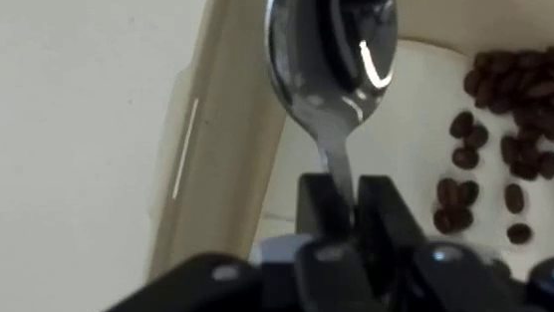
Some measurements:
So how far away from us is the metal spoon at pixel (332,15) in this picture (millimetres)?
~179mm
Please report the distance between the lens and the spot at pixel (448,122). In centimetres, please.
~28.4cm
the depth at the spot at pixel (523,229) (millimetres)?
~284mm
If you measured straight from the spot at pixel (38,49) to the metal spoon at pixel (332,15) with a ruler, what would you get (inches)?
~5.8in
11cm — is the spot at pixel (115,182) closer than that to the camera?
no
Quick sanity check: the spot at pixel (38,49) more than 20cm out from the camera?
yes
